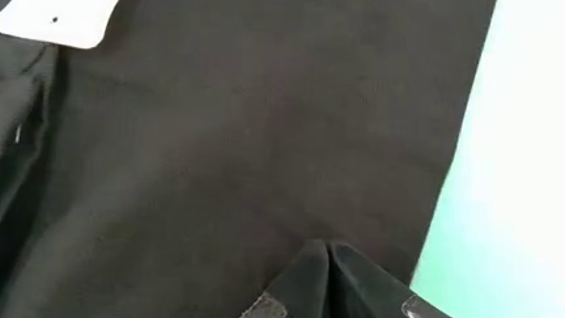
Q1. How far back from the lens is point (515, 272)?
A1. about 4.5 in

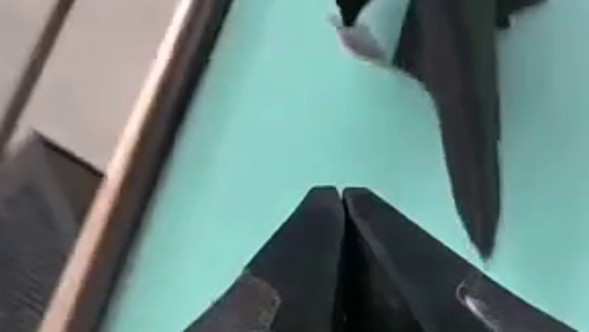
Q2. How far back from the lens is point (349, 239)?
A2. about 3.5 in

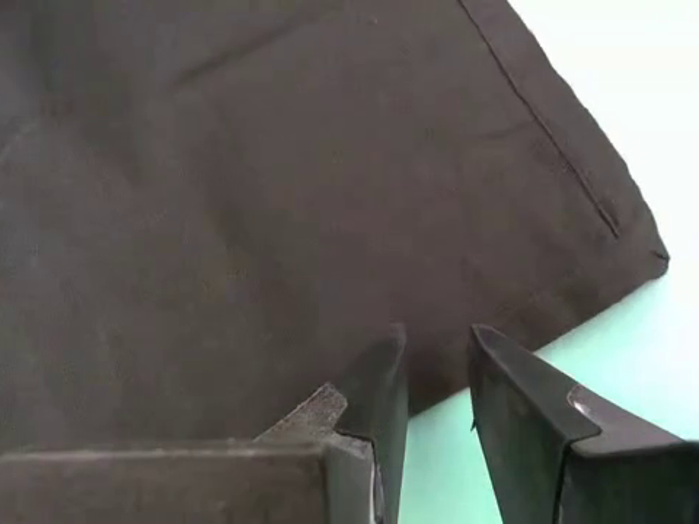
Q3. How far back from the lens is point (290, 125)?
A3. about 6.0 in

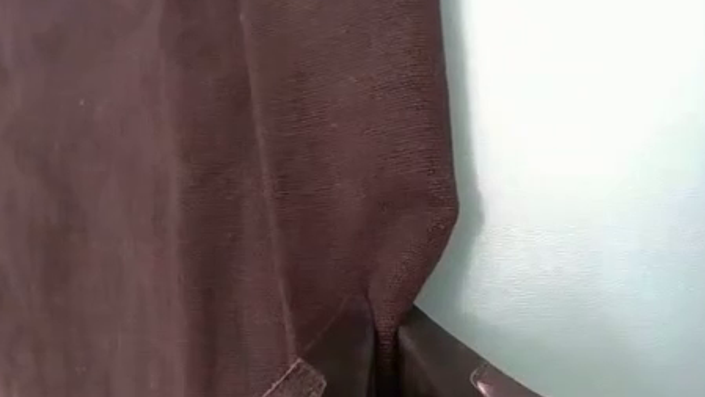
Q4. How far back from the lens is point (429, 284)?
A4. about 4.1 in

